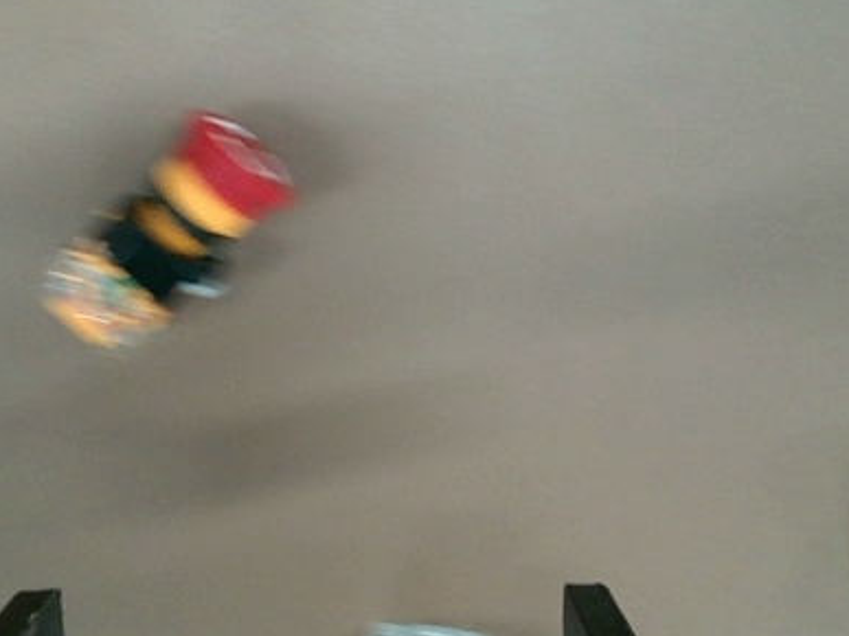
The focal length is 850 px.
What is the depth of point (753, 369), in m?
0.307
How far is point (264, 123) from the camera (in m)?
0.278
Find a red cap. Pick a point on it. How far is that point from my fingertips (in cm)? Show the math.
Where the fingertips would meet: at (313, 601), depth: about 16.4 cm
Red cap: at (248, 178), depth: about 25.2 cm
Forward = object depth - fingertip depth = 25.2 - 16.4 = 8.8 cm
Right of the fingertips: about -2.5 cm
Down from the fingertips: about -9.4 cm
Distance = sqrt(forward^2 + right^2 + down^2) = sqrt(8.8^2 + (-2.5)^2 + (-9.4)^2) = 13.1 cm
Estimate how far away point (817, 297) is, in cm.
30.0
